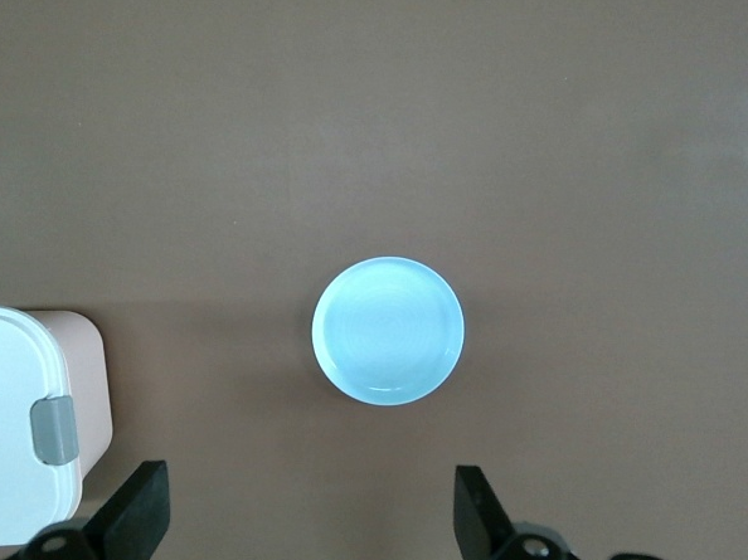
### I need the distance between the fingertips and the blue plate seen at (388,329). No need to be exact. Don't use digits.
forty-four centimetres

